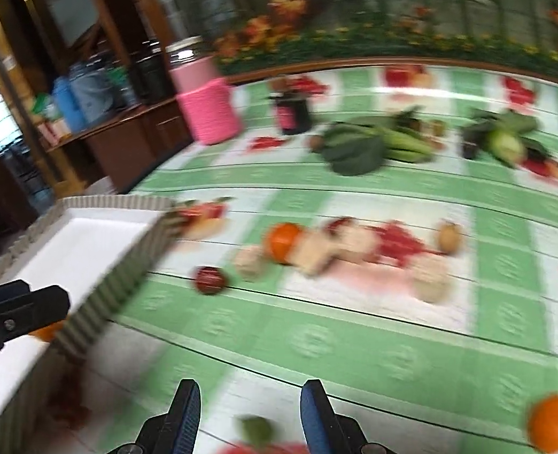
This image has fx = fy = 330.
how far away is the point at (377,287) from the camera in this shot About 21.6 centimetres.
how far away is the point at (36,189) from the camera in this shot About 343.5 centimetres.
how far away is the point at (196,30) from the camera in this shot About 130.2 centimetres.
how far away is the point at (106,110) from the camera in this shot About 143.4 centimetres.
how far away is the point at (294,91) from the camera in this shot About 48.9 centimetres.
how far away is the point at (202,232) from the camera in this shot About 32.2 centimetres.
